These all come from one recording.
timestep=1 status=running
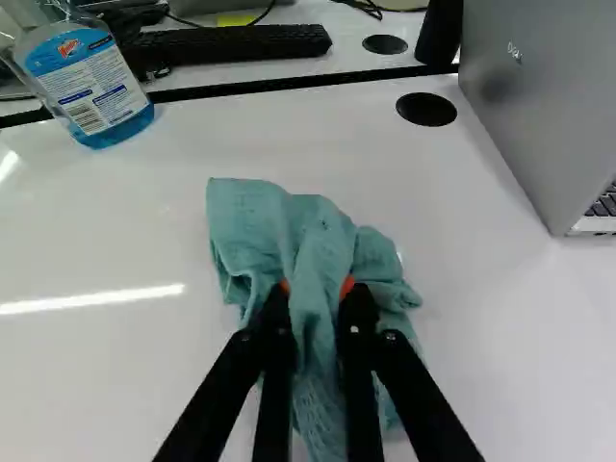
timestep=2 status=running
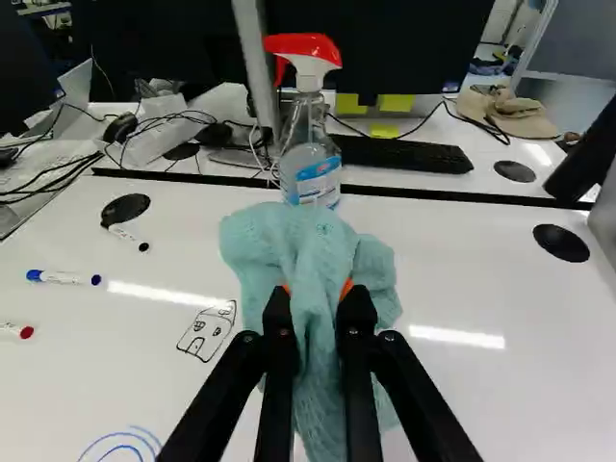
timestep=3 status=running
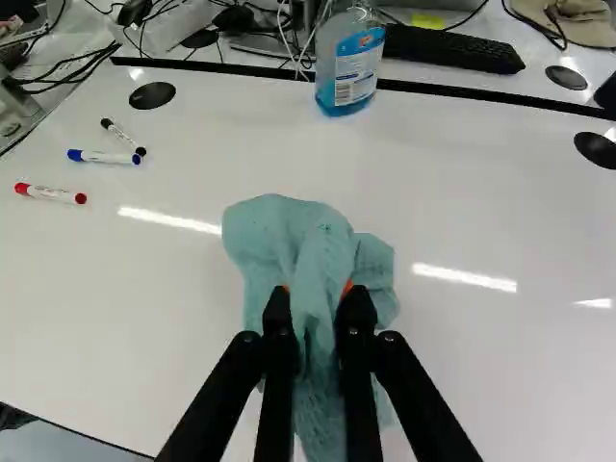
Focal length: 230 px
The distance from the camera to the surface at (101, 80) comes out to 475 mm.
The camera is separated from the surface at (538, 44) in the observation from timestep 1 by 189 mm.
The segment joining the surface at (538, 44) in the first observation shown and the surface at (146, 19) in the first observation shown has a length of 749 mm.
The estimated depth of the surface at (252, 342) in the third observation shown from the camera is 119 mm.
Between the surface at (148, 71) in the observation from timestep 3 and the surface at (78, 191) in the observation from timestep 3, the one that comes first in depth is the surface at (78, 191) in the observation from timestep 3.
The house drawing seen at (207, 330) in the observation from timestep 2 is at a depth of 303 mm.
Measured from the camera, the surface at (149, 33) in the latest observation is 470 mm away.
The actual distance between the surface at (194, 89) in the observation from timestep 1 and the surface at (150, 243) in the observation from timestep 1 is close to 288 mm.
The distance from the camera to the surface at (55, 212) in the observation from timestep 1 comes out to 252 mm.
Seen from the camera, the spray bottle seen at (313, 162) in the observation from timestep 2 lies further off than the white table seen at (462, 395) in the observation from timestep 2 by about 97 mm.
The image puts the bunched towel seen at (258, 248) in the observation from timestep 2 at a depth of 148 mm.
